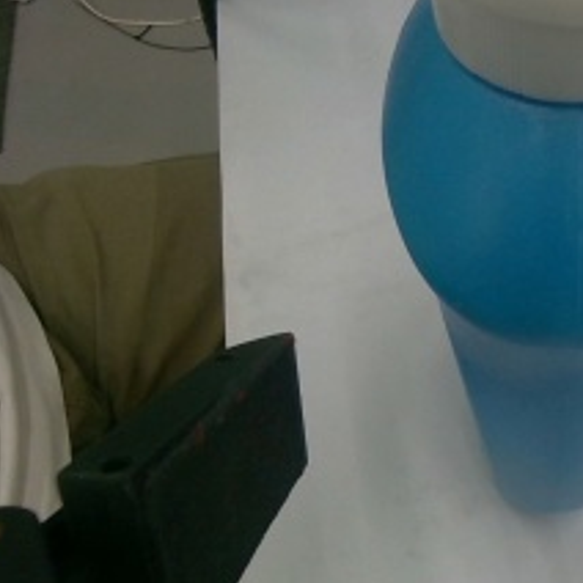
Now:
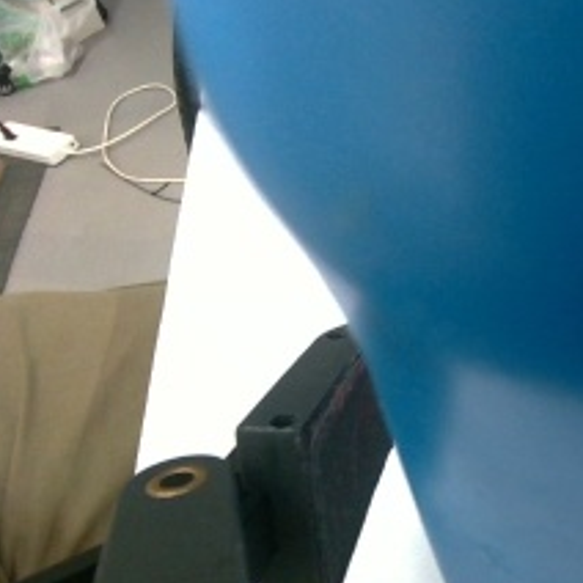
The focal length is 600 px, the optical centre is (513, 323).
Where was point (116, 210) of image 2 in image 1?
[102, 56]
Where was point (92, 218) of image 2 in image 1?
[77, 65]
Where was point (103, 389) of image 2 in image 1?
[158, 254]
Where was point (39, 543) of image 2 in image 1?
[127, 378]
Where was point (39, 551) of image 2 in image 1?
[128, 385]
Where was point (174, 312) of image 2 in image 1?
[233, 200]
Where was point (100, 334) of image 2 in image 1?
[147, 206]
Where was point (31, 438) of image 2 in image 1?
[108, 296]
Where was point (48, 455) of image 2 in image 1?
[123, 309]
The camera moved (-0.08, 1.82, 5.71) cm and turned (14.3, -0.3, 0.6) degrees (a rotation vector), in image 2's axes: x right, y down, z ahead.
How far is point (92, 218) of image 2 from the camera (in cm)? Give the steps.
Same point in image 1: (77, 65)
Lens distortion: small
Without the rotation = (77, 65) rotated by (-14.3, 0.3, -0.6) degrees = (110, 233)
Parallax in x = 110 - 92 = 18 px
Pixels from centre = 110 - 513 = -403 px
Depth = (focal length * move right - pixels from centre * move ahead) / parallax = (600 * (-0.08) - (-403) * 5.71) / 18 = (-48 - (-2301.13)) / 18 = 2253.13 / 18 = 125.2 cm
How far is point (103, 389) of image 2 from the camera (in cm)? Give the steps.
Same point in image 1: (158, 254)
Lens distortion: small
Without the rotation = (158, 254) rotated by (-14.3, 0.3, -0.6) degrees = (161, 408)
Parallax in x = 161 - 103 = 58 px
Pixels from centre = 161 - 513 = -352 px
Depth = (focal length * move right - pixels from centre * move ahead) / parallax = (600 * (-0.08) - (-352) * 5.71) / 58 = (-48 - (-2009.92)) / 58 = 1961.92 / 58 = 33.8 cm
